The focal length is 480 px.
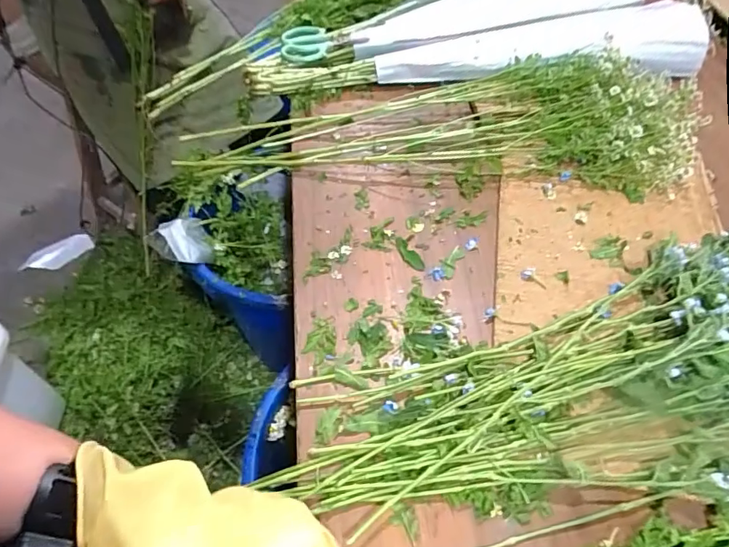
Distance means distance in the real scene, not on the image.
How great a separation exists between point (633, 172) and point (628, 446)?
16.35 inches

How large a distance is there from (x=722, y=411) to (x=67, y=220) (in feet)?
5.950

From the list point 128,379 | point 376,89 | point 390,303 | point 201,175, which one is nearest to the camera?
point 390,303

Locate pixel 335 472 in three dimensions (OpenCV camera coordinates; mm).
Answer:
(-29, 201, 485)

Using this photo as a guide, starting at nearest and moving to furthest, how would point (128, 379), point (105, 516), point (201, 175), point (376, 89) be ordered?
point (105, 516) → point (376, 89) → point (201, 175) → point (128, 379)

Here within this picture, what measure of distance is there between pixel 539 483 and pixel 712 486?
157 mm

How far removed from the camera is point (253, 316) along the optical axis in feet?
4.167

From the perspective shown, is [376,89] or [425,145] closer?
[425,145]

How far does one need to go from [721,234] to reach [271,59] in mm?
777

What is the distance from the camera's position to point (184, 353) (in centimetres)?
132.0

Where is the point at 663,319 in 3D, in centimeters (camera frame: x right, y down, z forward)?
(34.7, 5.3, 55.9)

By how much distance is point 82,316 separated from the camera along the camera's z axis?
1.421 metres

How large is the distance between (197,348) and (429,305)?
913mm

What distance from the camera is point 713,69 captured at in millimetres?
920

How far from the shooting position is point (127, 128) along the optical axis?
1.019m

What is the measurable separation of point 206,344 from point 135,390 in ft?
0.712

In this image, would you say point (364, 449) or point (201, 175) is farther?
point (201, 175)

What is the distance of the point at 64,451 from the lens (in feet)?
1.045

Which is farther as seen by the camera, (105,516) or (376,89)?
(376,89)

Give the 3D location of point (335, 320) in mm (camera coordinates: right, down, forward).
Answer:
(-37, 59, 601)

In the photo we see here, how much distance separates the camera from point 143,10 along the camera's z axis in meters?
0.898

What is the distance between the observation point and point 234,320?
1.305 m

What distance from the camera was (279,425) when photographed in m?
0.771
